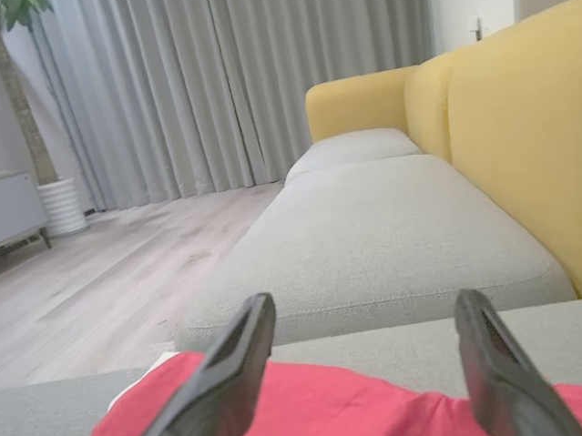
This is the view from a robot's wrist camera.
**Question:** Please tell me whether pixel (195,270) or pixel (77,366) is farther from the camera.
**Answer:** Pixel (195,270)

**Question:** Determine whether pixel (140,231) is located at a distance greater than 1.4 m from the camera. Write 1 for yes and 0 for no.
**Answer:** 1

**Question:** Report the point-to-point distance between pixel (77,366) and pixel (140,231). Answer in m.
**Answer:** 1.7 m

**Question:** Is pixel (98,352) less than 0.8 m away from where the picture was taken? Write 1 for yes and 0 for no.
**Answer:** 0

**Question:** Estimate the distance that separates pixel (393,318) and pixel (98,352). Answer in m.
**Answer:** 1.1 m

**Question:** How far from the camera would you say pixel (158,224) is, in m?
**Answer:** 3.1 m

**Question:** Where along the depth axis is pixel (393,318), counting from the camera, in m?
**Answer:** 0.6 m

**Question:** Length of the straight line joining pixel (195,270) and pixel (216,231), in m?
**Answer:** 0.6 m

